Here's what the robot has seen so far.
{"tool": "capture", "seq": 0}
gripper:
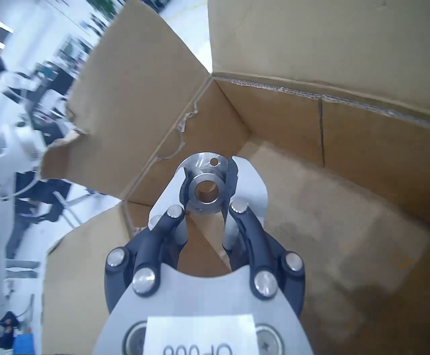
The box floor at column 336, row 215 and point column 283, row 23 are 0.225 metres apart.
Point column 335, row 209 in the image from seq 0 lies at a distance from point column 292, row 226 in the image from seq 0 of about 0.062 metres.
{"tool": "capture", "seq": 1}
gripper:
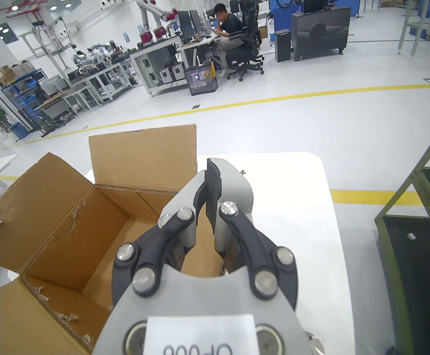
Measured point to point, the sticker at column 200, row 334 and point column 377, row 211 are 1.245 metres apart.
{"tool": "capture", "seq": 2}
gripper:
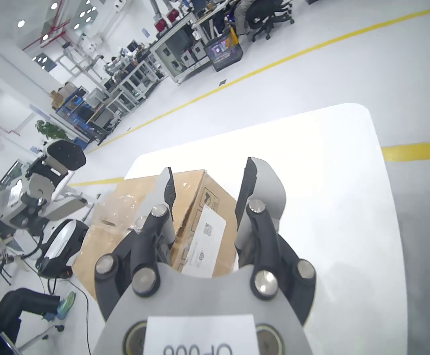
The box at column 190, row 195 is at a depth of 0.251 metres.
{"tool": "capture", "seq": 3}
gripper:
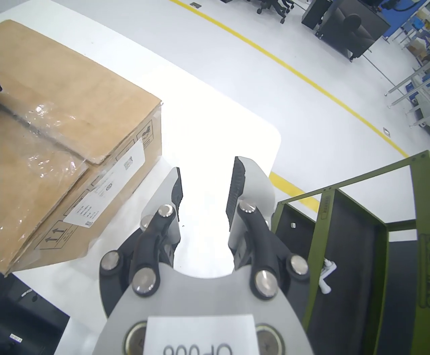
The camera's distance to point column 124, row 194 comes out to 0.283 metres.
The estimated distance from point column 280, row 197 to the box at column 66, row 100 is 1.193 metres.
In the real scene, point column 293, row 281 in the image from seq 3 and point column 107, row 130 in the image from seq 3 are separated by 0.217 metres, point to point.
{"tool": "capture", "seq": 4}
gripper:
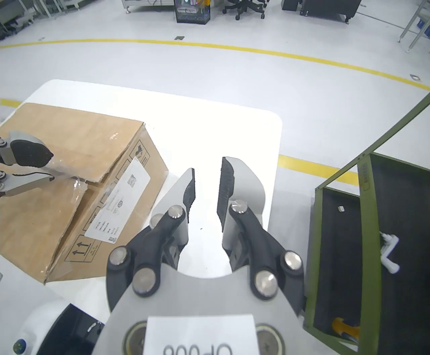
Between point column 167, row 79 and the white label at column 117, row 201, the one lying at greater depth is point column 167, row 79.
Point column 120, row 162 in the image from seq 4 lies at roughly 0.232 metres from the camera.
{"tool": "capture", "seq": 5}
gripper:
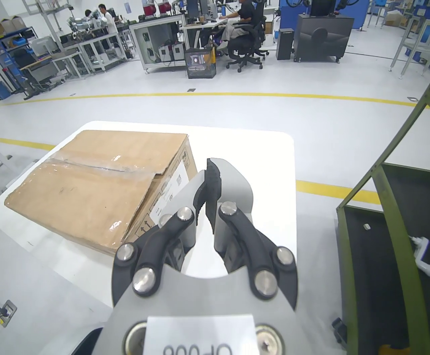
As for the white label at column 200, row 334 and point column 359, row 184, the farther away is point column 359, row 184.
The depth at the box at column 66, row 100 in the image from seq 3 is 0.189 metres.
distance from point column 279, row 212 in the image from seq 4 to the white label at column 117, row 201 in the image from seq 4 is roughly 0.899 metres
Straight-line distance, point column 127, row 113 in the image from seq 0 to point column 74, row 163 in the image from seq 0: 0.088 metres.
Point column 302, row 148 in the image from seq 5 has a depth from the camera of 1.349 metres.
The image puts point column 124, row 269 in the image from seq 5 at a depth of 0.065 metres.
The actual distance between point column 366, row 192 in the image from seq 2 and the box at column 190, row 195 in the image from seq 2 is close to 0.295 metres.
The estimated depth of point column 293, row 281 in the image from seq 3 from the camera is 0.061 metres.
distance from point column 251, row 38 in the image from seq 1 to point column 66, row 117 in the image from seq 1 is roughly 5.202 metres
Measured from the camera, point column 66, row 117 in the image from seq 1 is 4.470 metres away.
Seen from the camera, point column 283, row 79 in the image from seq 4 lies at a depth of 1.534 metres.
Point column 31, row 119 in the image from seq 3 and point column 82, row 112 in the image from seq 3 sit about 0.054 metres from each other.
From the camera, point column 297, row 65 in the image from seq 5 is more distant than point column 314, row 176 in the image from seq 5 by 1.575 metres.
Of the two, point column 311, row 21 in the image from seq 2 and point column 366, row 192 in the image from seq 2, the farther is point column 311, row 21 in the image from seq 2.
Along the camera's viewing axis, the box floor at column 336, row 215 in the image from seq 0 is 0.204 metres out.
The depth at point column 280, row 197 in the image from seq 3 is 1.129 metres.
